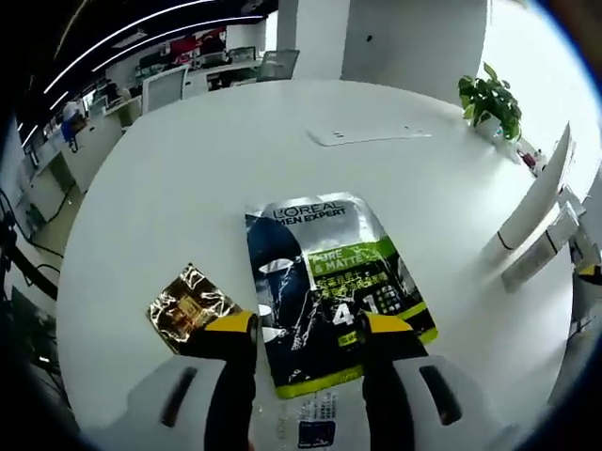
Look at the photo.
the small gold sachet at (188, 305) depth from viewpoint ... 4.7 inches
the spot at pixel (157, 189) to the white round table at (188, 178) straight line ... 1.9 inches
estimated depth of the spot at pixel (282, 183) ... 8.2 inches
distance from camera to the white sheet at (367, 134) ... 12.1 inches
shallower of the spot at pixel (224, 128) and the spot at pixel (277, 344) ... the spot at pixel (277, 344)
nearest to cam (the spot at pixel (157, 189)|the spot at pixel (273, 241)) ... the spot at pixel (273, 241)
